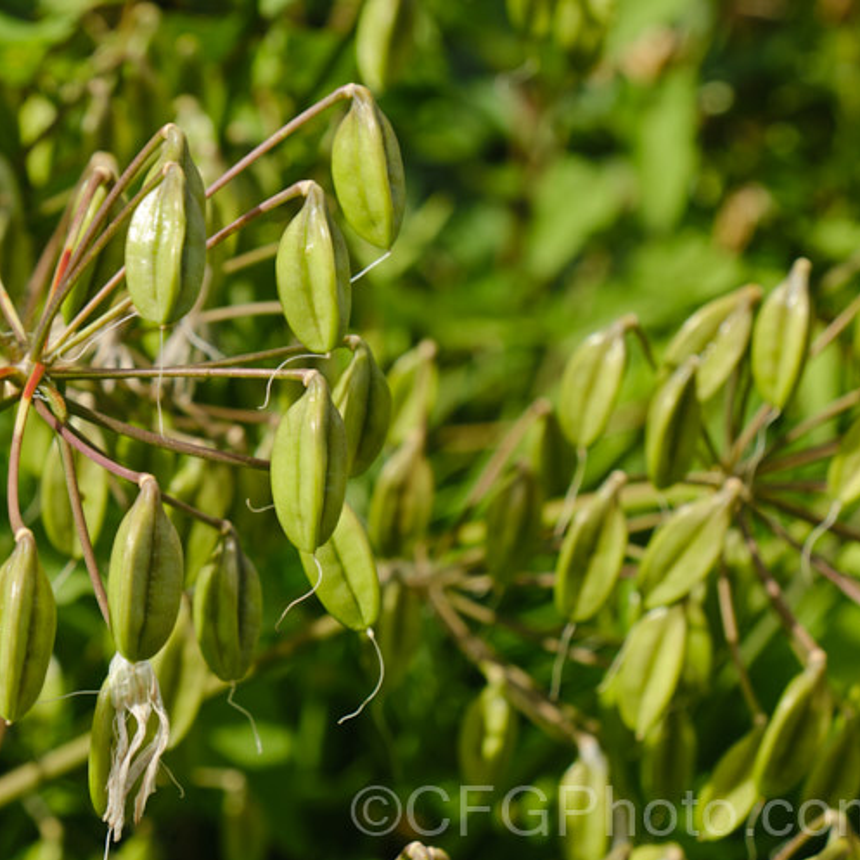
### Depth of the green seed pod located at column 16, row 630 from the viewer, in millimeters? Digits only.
274

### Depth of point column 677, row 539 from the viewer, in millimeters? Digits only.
322

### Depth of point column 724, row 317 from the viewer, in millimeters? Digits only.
351

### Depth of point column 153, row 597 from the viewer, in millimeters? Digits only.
270

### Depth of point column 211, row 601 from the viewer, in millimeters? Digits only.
291

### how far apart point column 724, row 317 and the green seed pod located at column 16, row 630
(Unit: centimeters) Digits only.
14.3

